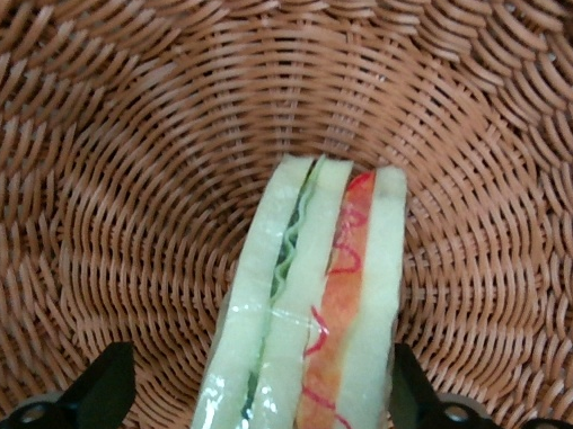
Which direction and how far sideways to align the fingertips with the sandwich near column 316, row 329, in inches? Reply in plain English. Estimate: 0.7 inches right.
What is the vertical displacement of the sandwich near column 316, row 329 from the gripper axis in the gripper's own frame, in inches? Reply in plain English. Should be 1.0 inches up.
